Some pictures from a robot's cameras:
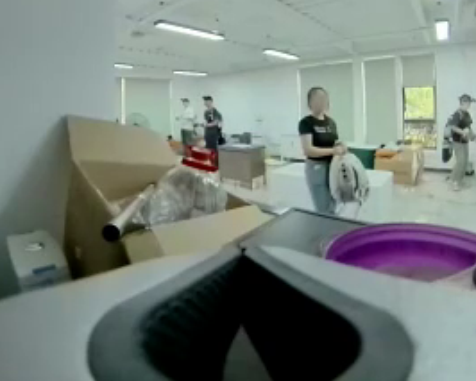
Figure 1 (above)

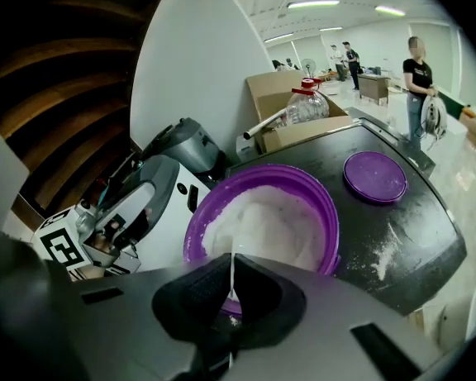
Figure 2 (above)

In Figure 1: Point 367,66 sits 4.27 m from the camera.
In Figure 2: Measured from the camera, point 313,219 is 0.12 m away.
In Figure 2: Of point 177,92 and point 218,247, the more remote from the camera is point 177,92.
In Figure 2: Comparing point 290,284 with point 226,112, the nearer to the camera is point 290,284.
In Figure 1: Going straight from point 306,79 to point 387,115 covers 1.64 m.
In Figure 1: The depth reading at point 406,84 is 4.10 m.
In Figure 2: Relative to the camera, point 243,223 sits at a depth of 0.17 m.
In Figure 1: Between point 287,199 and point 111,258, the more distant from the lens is point 287,199.
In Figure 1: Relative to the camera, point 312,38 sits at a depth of 3.93 m.
